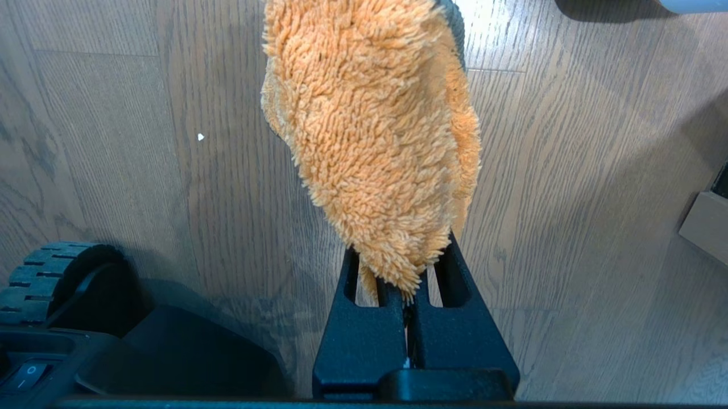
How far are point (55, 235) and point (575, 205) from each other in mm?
643

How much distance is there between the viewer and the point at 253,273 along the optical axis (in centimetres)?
48.0

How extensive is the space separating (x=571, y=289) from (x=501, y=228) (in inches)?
5.50

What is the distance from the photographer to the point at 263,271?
47.8cm

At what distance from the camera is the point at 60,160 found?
16.42 inches

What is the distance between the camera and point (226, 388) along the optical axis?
428 millimetres

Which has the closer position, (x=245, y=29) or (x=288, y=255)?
(x=245, y=29)

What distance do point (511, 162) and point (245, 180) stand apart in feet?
0.990

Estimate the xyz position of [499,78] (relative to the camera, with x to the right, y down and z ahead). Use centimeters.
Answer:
(13.7, -13.0, 36.9)

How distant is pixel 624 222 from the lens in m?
0.436

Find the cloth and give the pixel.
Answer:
[375,130]

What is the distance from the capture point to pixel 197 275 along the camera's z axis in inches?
19.03

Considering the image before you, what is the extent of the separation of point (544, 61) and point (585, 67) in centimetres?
4.3

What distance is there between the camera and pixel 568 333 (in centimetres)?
50.8

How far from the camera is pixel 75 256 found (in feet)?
1.279

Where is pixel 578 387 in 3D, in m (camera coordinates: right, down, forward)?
(0.327, 0.276, 0.551)

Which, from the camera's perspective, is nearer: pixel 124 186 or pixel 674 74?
pixel 674 74
